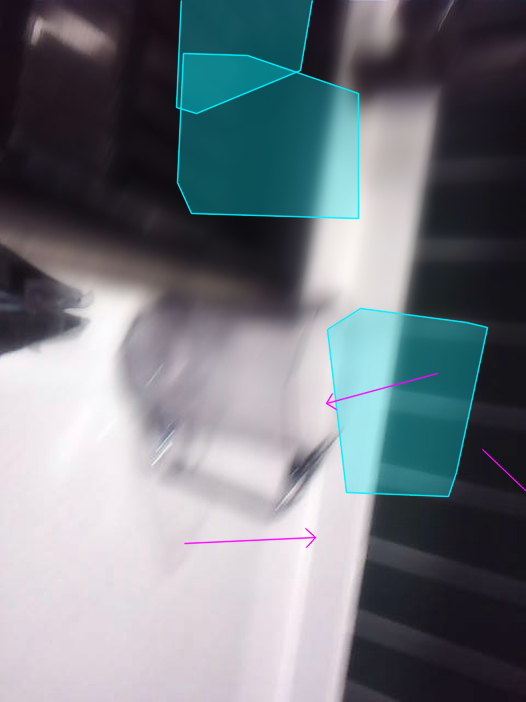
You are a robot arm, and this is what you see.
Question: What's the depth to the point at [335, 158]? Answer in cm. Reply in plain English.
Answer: The camera sees the point at [335, 158] at a depth of 45.4cm.

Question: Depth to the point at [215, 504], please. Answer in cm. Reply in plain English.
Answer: The point at [215, 504] sits 36.1cm from the camera.

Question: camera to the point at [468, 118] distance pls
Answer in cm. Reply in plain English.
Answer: Seen from the camera, the point at [468, 118] lies at a depth of 49.4cm.

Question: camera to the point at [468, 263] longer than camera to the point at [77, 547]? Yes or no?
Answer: Yes

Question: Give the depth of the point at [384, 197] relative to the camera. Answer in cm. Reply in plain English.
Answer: The z-distance from the camera to the point at [384, 197] is 51.7cm.

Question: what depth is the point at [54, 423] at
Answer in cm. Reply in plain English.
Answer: The scene depth at the point at [54, 423] is 22.8cm.

